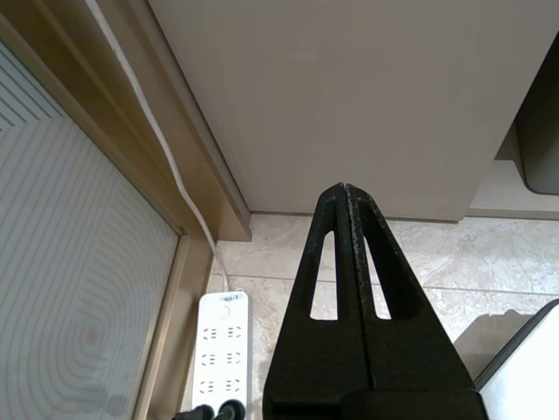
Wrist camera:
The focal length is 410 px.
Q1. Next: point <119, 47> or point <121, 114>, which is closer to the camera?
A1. point <119, 47>

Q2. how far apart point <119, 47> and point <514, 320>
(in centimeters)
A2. 70.9 centimeters

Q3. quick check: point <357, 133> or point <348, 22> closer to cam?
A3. point <348, 22>

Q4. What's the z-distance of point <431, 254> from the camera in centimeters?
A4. 73.2 centimeters

